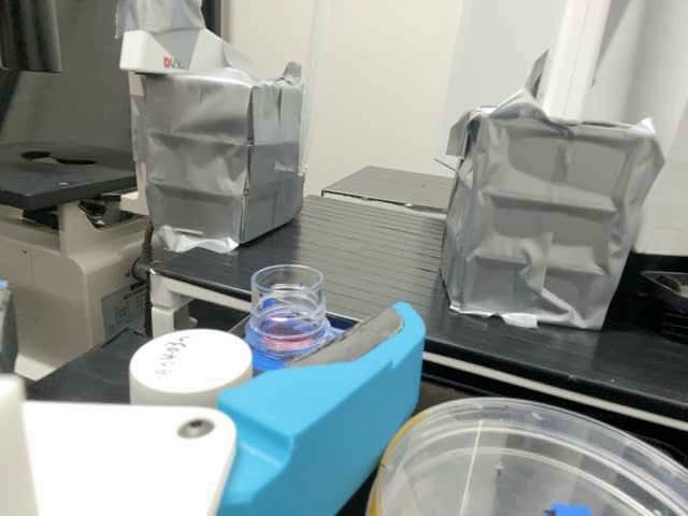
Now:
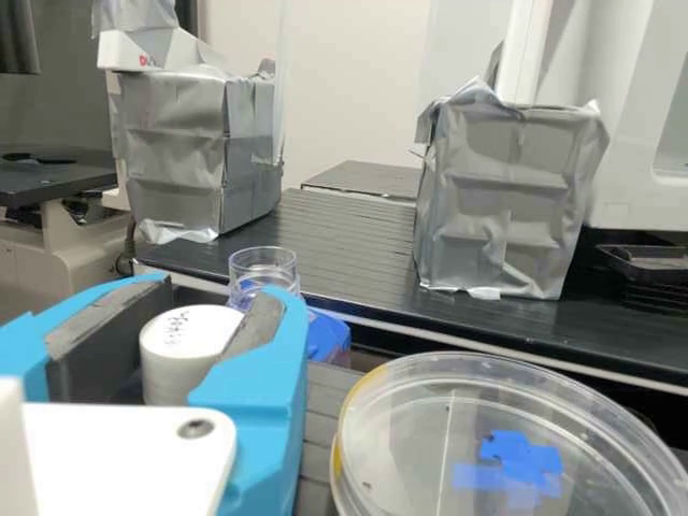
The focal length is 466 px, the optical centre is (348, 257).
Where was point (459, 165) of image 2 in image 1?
[498, 182]
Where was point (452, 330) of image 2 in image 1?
[486, 361]
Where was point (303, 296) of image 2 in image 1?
[327, 318]
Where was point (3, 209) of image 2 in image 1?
[20, 210]
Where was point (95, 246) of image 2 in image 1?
[111, 250]
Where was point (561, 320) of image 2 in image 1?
[603, 353]
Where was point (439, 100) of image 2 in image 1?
[476, 111]
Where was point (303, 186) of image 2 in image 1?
[324, 193]
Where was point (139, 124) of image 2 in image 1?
[161, 128]
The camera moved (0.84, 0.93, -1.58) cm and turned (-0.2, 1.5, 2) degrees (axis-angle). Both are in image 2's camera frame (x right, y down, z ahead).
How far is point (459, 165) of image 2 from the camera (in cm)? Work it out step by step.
Match in image 1: (498, 182)
Lens distortion: small
With the camera's turn undone = (498, 182) rotated by (0.2, -1.5, -2) degrees = (482, 176)
Shift in x = 482 − 459 = 23 px
Pixels from centre = 482 − 348 = 134 px
Depth = (focal length × move right − pixels from centre × move ahead) ÷ shift = (466 × 0.84 − 134 × (-1.58)) ÷ 23 = (391.44 − (-211.72)) ÷ 23 = 603.16 ÷ 23 = 26.2 cm
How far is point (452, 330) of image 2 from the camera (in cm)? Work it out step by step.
Match in image 1: (486, 361)
Lens distortion: small
With the camera's turn undone = (486, 361) rotated by (0.2, -1.5, -2) degrees = (476, 354)
Shift in x = 476 − 452 = 24 px
Pixels from centre = 476 − 348 = 128 px
Depth = (focal length × move right − pixels from centre × move ahead) ÷ shift = (466 × 0.84 − 128 × (-1.58)) ÷ 24 = (391.44 − (-202.24)) ÷ 24 = 593.68 ÷ 24 = 24.7 cm
